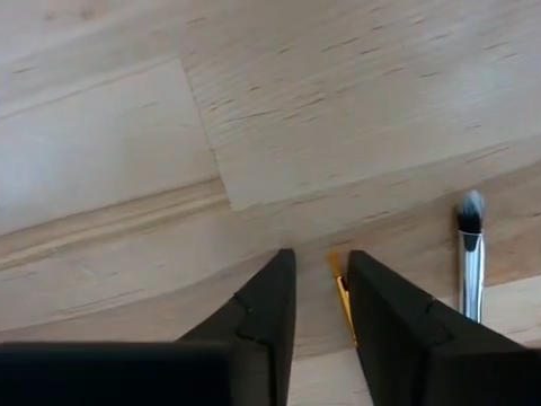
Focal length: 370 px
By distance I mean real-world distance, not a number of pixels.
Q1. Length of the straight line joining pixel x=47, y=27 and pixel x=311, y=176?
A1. 6.6 centimetres

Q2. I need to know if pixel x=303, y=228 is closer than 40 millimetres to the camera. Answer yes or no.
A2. no

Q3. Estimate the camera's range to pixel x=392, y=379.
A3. 6.7 centimetres

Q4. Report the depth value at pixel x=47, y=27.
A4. 8.0 centimetres

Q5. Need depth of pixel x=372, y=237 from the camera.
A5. 9.6 centimetres

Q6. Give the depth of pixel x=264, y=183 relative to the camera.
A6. 9.2 centimetres

